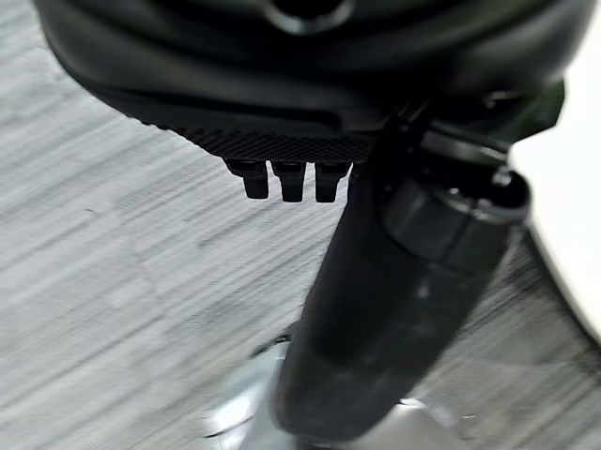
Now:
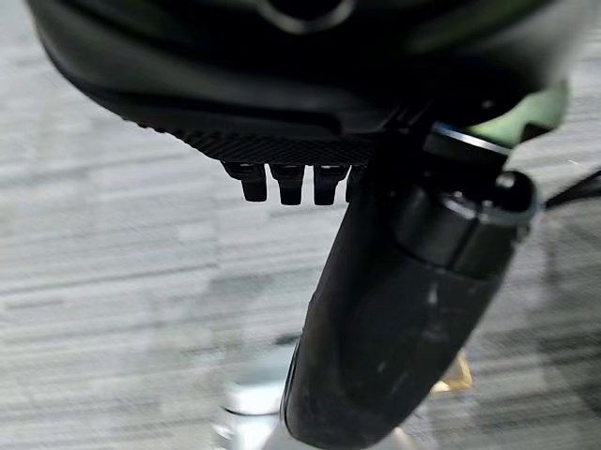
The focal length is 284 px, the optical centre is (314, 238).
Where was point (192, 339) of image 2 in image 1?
[173, 394]
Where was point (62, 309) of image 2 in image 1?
[26, 428]
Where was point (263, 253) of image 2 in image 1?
[208, 283]
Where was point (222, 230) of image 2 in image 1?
[157, 278]
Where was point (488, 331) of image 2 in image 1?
hidden
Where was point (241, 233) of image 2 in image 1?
[178, 274]
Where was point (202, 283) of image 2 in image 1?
[159, 338]
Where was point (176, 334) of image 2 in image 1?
[153, 397]
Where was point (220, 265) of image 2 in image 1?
[170, 313]
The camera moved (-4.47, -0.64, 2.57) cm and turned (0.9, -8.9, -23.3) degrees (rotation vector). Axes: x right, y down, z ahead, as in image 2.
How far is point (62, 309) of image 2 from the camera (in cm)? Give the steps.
Same point in image 1: (26, 428)
Lens distortion: too large to triangulate
Depth by eye ≈ 61.5 cm
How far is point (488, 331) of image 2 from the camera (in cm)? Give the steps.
Same point in image 1: hidden, so can't triangulate
Depth by eye ≈ 58.0 cm
